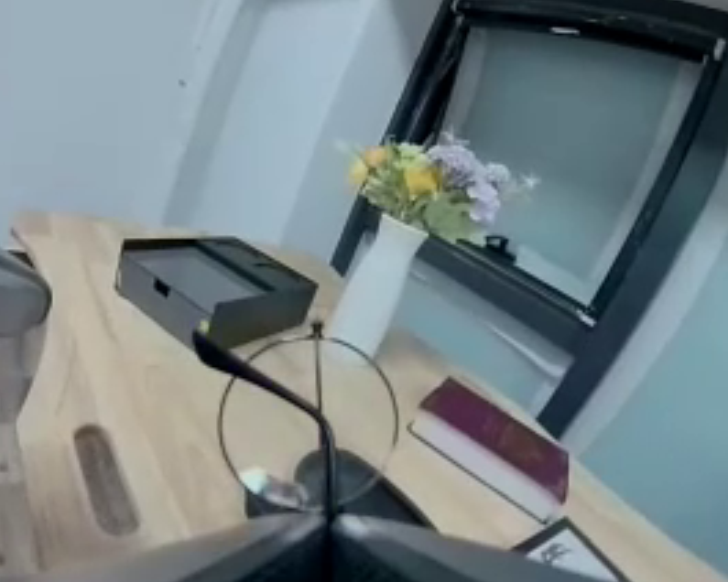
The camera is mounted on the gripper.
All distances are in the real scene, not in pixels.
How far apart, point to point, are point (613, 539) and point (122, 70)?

218 centimetres.

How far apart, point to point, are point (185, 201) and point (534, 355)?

153 centimetres.

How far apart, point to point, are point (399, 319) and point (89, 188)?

153 centimetres.

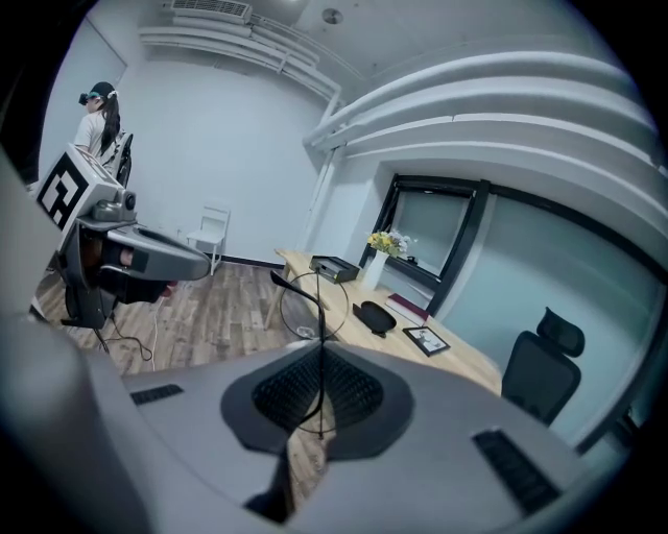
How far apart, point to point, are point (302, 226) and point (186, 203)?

165 centimetres.

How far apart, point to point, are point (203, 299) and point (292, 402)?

167 centimetres.

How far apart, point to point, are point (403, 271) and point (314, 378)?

146 centimetres.

